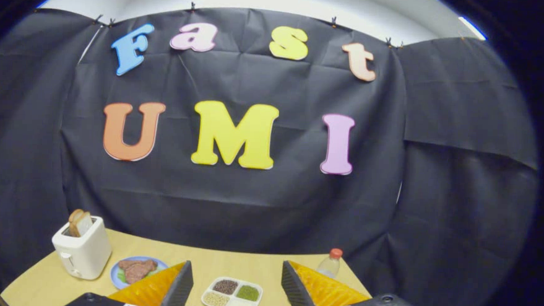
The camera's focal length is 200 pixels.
What's the camera's distance to the surface at x=390, y=175? No need to be exact. Use a full sentence. Answer: From the lens, the surface at x=390, y=175 is about 35 inches away.
Depth reading at the surface at x=237, y=193? No need to be exact. Use a full sentence. Answer: The surface at x=237, y=193 has a depth from the camera of 32 inches.
How far away from the viewer does the surface at x=192, y=135 sit? No need to be exact. Use a full sentence. Answer: The surface at x=192, y=135 appears at a camera distance of 31 inches.
At what distance from the camera does the surface at x=334, y=134 appear? No need to be exact. Tell me briefly. Answer: The surface at x=334, y=134 sits 35 inches from the camera.
In the actual world, the surface at x=237, y=193 is how far from the surface at x=390, y=175? No need to be exact. Use a full sentence. Answer: The Euclidean distance from the surface at x=237, y=193 to the surface at x=390, y=175 measures 30 inches.
Camera-to-surface at x=293, y=127 range? No need to be exact. Use a full sentence. Answer: The camera sees the surface at x=293, y=127 at a depth of 35 inches.
Give me the depth of the surface at x=262, y=91. No need to be exact. Use a full sentence. Answer: The z-distance from the camera to the surface at x=262, y=91 is 34 inches.
The surface at x=301, y=63 — depth? No need to be exact. Use a full sentence. Answer: From the lens, the surface at x=301, y=63 is about 36 inches away.
